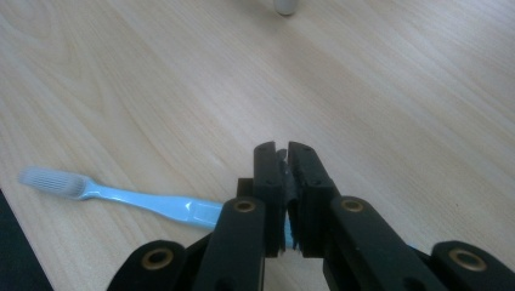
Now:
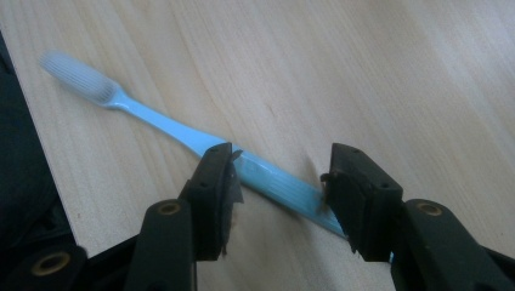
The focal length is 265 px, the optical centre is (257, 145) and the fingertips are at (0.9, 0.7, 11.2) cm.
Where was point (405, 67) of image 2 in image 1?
[327, 89]
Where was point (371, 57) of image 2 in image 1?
[294, 89]
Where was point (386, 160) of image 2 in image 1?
[337, 173]
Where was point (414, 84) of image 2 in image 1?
[340, 101]
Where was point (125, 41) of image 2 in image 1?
[88, 139]
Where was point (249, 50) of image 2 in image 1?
[192, 115]
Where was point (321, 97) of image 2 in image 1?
[261, 135]
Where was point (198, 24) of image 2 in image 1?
[146, 108]
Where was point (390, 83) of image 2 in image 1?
[317, 105]
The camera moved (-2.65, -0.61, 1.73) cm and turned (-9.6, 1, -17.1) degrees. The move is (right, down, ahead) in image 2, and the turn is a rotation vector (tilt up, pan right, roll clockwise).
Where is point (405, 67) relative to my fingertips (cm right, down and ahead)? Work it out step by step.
Match in image 1: (327, 89)
Lens distortion: small
Corrected for the turn = (327, 89) rotated by (9.6, -1, 17.1) degrees = (346, 65)
Disparity in x = 346 - 405 = -59 px
Pixels from centre = 346 - 257 = 89 px
Depth = (focal length * move right - pixels from centre * move ahead) / disparity = (265 * (-2.65) - 89 * 1.73) / (-59) = (-702.25 - 153.97) / (-59) = -856.22 / (-59) = 14.5 cm
Right of the camera = (x - centre x) * depth / focal length = (405 - 257) * 14.5 / 265 = 8.1 cm
Down from the camera = (y - centre y) * depth / focal length = (67 - 145) * 14.5 / 265 = -4.3 cm
Offset = (right, down, depth) - fingertips = (8.1, -4.3, 14.5) - (0.9, 0.7, 11.2) = (7.2, -5.0, 3.3) cm
Between the fingers? no
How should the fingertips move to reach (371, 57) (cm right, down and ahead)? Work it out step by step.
Match in image 1: (294, 89)
Lens distortion: small
Corrected for the turn = (294, 89) rotated by (9.6, -1, 17.1) degrees = (313, 55)
Disparity in x = 313 - 371 = -58 px
Pixels from centre = 313 - 257 = 56 px
Depth = (focal length * move right - pixels from centre * move ahead) / disparity = (265 * (-2.65) - 56 * 1.73) / (-58) = (-702.25 - 96.88) / (-58) = -799.13 / (-58) = 13.8 cm
Right of the camera = (x - centre x) * depth / focal length = (371 - 257) * 13.8 / 265 = 5.9 cm
Down from the camera = (y - centre y) * depth / focal length = (57 - 145) * 13.8 / 265 = -4.6 cm
Offset = (right, down, depth) - fingertips = (5.9, -4.6, 13.8) - (0.9, 0.7, 11.2) = (5.0, -5.3, 2.6) cm
Between the fingers? no
